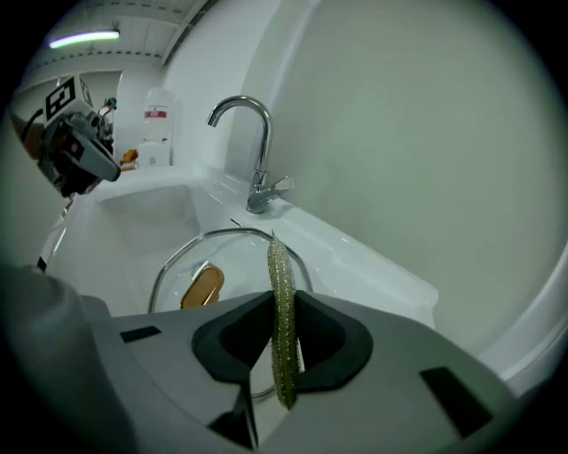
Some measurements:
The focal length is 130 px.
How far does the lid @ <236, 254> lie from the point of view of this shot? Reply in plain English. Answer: It's about 32.7 cm away.
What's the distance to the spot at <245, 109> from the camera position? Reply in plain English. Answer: Somewhere near 39.6 cm.
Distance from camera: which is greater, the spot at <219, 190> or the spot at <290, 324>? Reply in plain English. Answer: The spot at <219, 190> is the farther one.
